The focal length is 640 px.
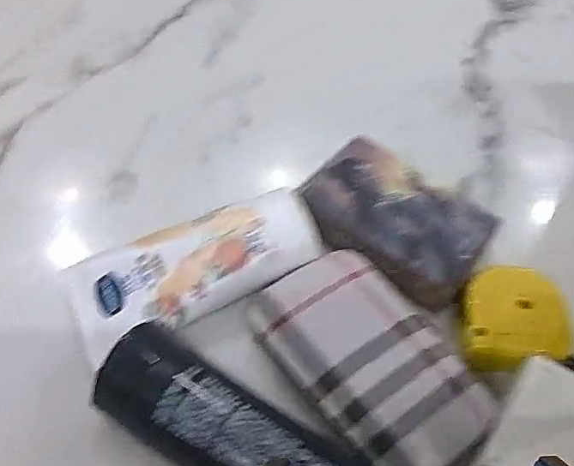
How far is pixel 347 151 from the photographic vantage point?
1.070ft

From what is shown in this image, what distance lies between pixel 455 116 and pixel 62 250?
244 millimetres

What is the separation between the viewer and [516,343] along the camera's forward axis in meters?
0.27

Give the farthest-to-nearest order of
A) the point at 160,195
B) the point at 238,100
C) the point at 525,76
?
the point at 525,76 > the point at 238,100 > the point at 160,195

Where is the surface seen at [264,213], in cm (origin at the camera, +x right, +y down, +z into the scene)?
(-1.0, -0.9, 29.0)

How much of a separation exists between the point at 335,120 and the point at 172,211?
0.11m

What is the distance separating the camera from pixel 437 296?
285 mm

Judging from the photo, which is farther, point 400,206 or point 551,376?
point 400,206

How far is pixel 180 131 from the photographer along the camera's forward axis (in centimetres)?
36.3

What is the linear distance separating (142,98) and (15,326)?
6.41 inches

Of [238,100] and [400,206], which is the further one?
[238,100]

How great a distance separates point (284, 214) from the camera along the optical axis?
290mm

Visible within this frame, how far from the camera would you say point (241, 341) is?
0.924 feet

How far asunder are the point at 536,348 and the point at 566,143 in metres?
0.18

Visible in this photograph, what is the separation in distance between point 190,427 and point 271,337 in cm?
5.7

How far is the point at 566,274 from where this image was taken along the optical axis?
0.32 meters

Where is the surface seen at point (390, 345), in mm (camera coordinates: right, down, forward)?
(42, 46, 259)

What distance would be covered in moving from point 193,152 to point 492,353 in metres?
0.19

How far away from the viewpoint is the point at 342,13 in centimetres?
45.5

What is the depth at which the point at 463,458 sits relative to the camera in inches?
9.91

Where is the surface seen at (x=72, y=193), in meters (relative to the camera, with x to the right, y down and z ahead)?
(-0.115, -0.023, 0.331)

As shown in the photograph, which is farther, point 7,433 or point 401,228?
point 401,228

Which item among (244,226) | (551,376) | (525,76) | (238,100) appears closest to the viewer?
(551,376)
